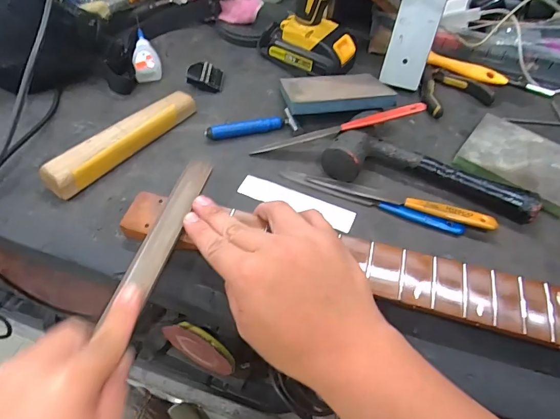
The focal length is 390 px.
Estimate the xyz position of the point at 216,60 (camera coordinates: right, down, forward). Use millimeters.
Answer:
(-88, -207, 543)

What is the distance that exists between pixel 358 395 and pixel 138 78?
440mm

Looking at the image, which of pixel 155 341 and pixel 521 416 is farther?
pixel 155 341

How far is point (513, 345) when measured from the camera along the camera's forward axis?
12.22 inches

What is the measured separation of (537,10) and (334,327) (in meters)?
0.58

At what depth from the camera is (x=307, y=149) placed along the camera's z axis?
1.415 ft

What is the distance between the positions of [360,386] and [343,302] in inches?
2.13

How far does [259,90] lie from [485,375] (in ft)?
1.28

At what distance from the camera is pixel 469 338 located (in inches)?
12.46

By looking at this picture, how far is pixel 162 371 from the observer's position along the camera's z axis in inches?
26.19

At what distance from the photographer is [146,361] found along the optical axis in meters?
0.67

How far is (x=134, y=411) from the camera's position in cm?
46.3

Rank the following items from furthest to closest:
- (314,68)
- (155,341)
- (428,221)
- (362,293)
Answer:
(155,341) > (314,68) > (428,221) > (362,293)

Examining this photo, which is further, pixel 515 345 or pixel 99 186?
pixel 99 186

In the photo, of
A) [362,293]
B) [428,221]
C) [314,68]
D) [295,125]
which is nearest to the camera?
[362,293]

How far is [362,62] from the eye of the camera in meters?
0.56

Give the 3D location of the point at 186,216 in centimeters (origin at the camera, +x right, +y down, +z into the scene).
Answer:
(-7.9, 0.6, 33.2)

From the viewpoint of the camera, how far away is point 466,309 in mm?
304

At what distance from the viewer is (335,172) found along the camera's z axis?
0.40 m

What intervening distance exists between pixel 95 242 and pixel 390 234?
0.28 m

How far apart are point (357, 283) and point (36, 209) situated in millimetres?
307

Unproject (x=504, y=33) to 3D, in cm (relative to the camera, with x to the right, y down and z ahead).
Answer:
(30.5, -23.9, 53.3)

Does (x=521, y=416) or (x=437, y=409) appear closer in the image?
(x=437, y=409)
